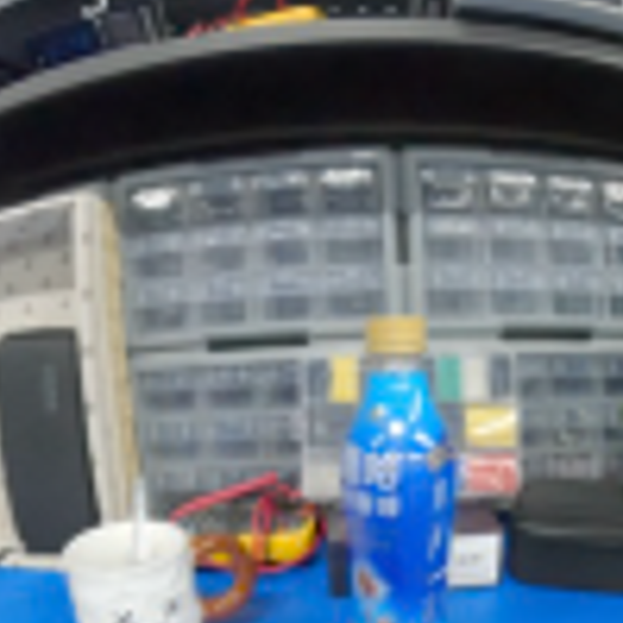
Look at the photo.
What's the distance to the surface at column 198, row 317 from the camera position?
Answer: 54.0 centimeters
So how far away from us is the surface at column 380, row 311 in this picture?
Answer: 52.6 centimeters
Distance of the surface at column 311, row 261 from the lens?
Answer: 53.2 centimeters
